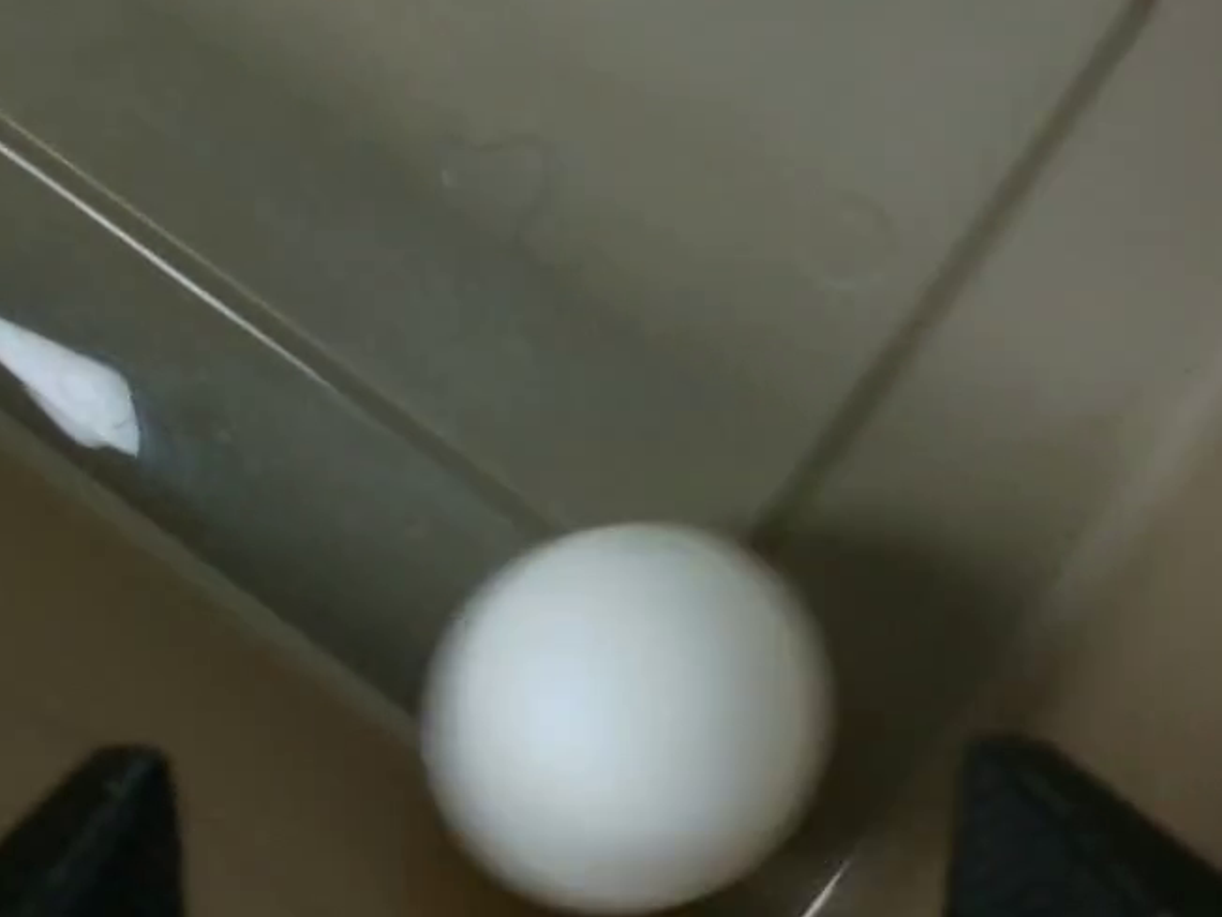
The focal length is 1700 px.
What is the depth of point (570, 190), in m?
0.214
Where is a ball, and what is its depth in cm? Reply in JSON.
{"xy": [626, 692], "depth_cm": 17.1}
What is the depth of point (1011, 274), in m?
0.201
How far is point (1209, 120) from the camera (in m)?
0.196
